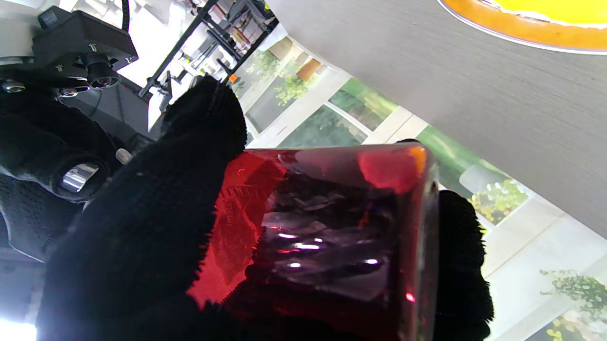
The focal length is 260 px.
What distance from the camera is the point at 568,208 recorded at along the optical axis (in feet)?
1.162

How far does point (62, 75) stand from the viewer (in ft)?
0.501

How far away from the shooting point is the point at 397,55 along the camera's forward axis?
0.412 m

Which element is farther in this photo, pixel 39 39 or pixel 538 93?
pixel 538 93

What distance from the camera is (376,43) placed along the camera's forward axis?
437 millimetres

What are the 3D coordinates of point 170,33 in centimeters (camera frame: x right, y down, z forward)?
(-106.8, -125.9, 219.1)

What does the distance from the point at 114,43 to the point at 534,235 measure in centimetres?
54.9

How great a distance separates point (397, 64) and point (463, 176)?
0.232 meters

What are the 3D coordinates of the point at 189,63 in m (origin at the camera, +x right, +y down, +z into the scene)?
(-0.849, -0.937, 2.048)

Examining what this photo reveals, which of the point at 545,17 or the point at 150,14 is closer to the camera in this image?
the point at 545,17

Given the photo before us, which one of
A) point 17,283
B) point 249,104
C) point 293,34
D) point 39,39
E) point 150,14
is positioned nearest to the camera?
point 39,39

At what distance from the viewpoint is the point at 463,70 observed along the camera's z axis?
312mm

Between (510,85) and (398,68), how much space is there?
206mm

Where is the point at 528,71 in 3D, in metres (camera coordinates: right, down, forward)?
(0.215, -0.102, 0.237)

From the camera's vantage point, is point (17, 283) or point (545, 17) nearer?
point (545, 17)

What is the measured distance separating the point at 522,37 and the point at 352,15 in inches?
11.50

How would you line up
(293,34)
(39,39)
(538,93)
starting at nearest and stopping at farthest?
(39,39) < (538,93) < (293,34)

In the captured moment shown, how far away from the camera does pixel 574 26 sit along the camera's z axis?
0.562ft

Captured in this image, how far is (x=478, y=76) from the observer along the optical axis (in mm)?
300

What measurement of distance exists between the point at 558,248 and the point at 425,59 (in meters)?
0.332

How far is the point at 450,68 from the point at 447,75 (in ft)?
0.063

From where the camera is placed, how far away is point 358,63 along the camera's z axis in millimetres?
578

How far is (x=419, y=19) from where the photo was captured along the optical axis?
304 millimetres
